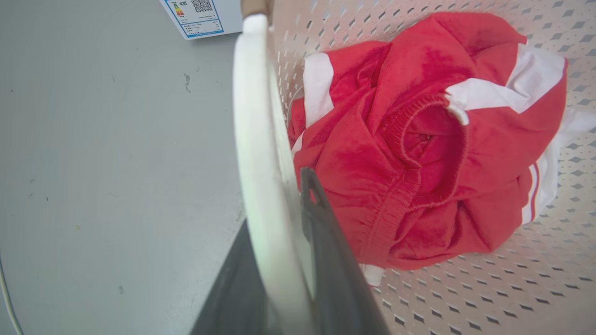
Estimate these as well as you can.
[request] i need the depth for the spot at x=180, y=203
Measure in millimetres. No need to be exact. Don't use digits.
[reply] four hundred eleven millimetres
[request] How far back from the lens is the spot at x=222, y=56? Measure in millimetres. No need to be exact. Don't use digits.
[reply] four hundred thirty-one millimetres
[request] Measure how far the spot at x=165, y=218 and the spot at x=53, y=138 are from each other. Measure in millimetres. No need to be exact. Don't use digits.
[reply] two hundred ninety-two millimetres
